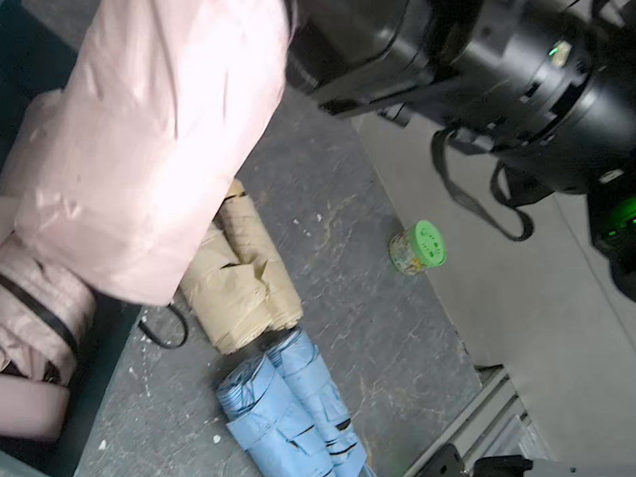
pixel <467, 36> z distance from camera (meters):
0.148
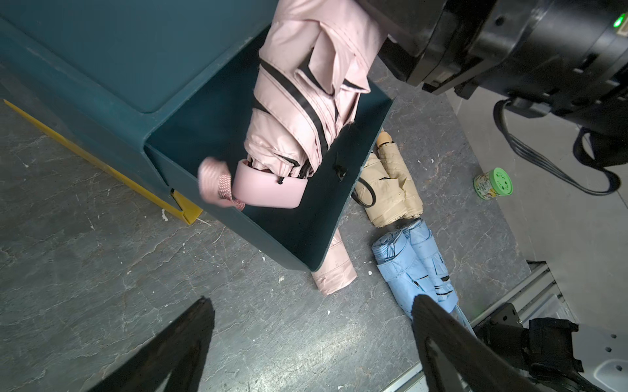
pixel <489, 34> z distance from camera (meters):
0.081
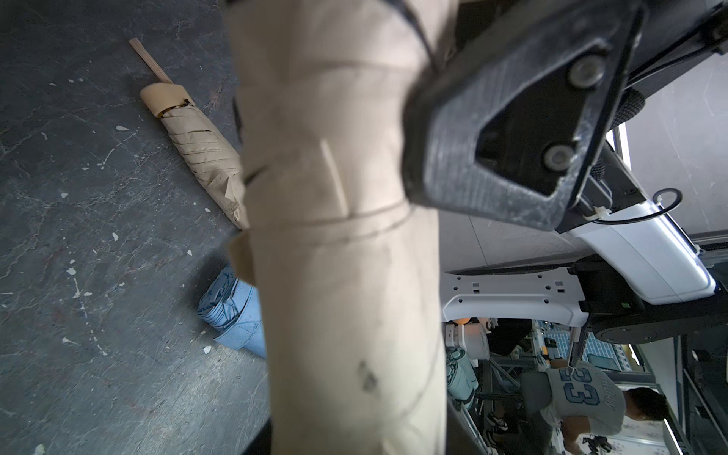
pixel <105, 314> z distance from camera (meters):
0.215
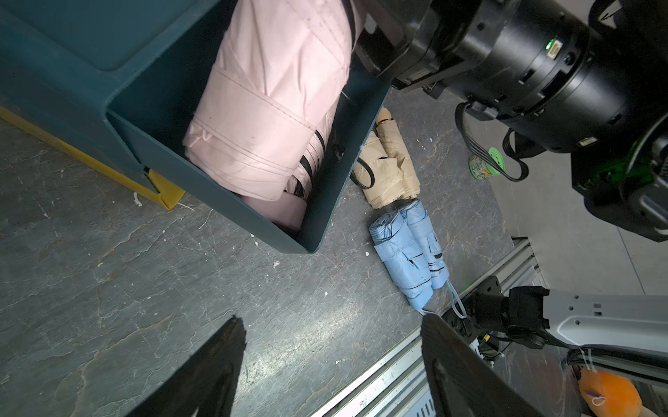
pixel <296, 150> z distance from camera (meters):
0.141
